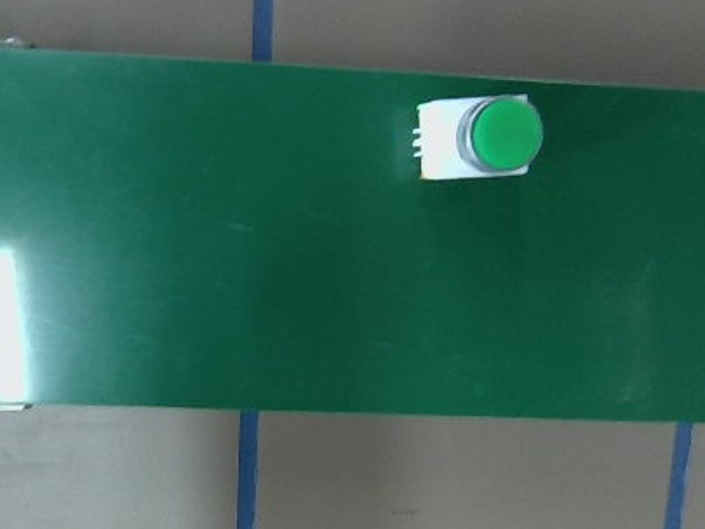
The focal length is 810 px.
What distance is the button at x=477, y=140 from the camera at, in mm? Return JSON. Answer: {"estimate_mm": 322}
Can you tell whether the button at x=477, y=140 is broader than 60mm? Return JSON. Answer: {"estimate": false}
